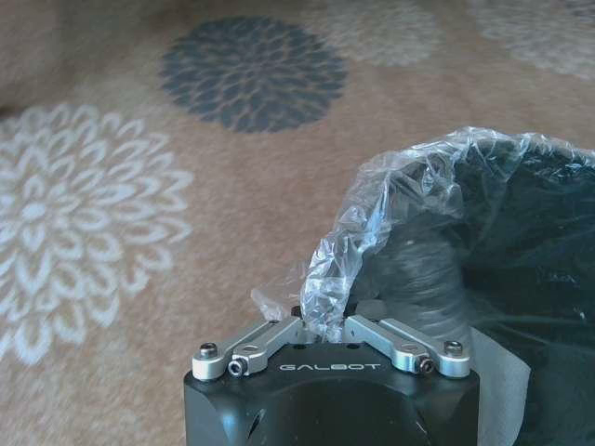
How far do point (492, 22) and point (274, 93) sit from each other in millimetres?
635

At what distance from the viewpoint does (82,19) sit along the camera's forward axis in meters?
0.77

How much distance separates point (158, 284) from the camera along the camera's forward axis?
488 mm

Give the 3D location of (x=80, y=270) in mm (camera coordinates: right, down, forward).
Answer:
(-292, 58, 487)

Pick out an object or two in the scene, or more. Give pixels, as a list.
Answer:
- liner [372, 213]

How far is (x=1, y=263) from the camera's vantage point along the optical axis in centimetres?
48.2

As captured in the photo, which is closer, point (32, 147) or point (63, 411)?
point (63, 411)

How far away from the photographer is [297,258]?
53.2 cm

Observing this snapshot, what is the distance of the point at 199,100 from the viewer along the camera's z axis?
26.65 inches

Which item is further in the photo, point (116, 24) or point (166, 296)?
point (116, 24)

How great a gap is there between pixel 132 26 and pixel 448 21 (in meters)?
0.74

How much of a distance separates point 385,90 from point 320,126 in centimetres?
18.0

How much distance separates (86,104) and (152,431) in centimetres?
55.0

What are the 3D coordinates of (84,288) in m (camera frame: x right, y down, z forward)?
(-0.281, 0.080, 0.476)

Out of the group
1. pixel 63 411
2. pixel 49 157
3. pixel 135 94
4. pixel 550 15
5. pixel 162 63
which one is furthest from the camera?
pixel 550 15

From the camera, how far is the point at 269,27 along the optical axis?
82.0cm

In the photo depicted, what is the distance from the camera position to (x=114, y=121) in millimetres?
631

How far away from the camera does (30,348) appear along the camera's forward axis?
43.2cm
